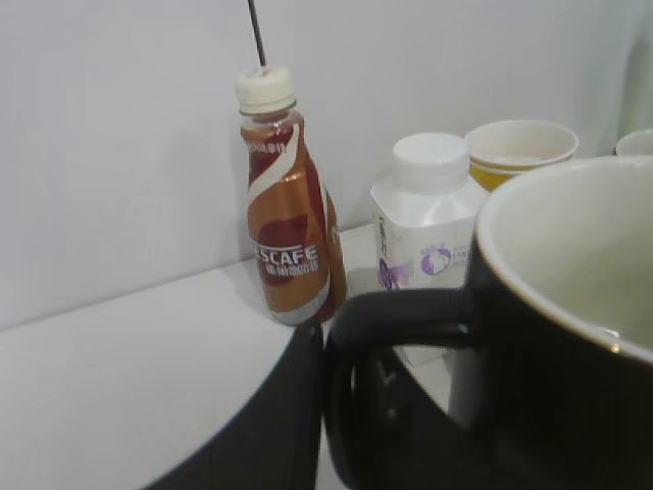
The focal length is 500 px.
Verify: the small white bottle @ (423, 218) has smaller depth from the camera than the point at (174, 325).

Yes

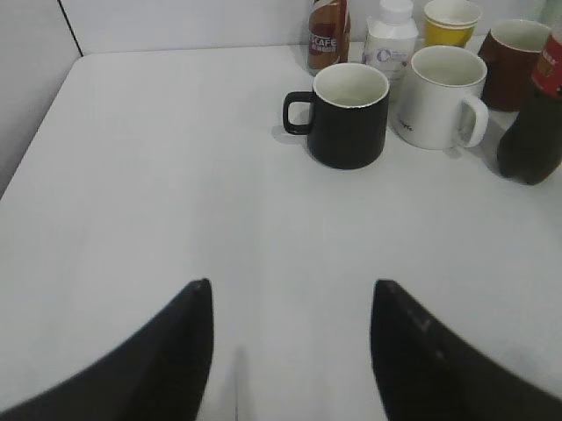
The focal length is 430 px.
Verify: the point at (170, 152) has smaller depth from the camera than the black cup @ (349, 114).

No

